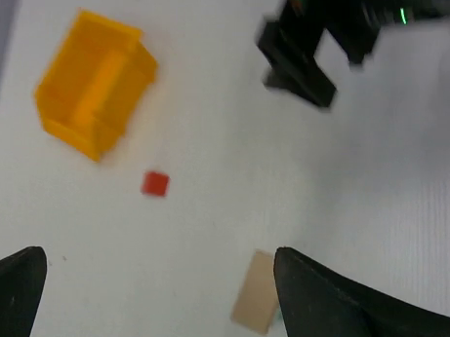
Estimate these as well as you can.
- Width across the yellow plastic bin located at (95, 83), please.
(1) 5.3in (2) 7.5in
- 1
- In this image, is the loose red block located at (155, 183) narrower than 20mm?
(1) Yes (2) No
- 2
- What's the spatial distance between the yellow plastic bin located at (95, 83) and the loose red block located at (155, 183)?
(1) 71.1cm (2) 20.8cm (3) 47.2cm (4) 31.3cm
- 2
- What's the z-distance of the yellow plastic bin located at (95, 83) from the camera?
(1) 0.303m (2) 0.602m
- 2
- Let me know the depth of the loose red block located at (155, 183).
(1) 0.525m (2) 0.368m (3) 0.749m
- 1
